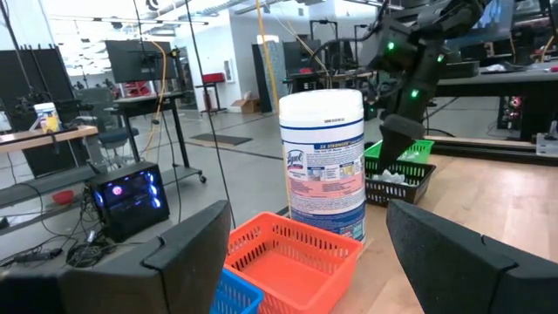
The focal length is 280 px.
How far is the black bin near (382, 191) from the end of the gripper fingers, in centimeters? 40.1
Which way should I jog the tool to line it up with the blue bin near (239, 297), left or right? left
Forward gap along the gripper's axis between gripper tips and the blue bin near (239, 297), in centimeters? 11.3
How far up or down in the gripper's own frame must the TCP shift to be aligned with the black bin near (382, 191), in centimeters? 15.7 down
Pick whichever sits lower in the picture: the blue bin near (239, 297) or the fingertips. the blue bin near (239, 297)
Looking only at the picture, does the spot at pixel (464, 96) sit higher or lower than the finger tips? higher
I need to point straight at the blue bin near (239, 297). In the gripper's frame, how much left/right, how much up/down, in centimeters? 5.1 left, 16.3 down
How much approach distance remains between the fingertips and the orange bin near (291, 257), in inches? 8.5
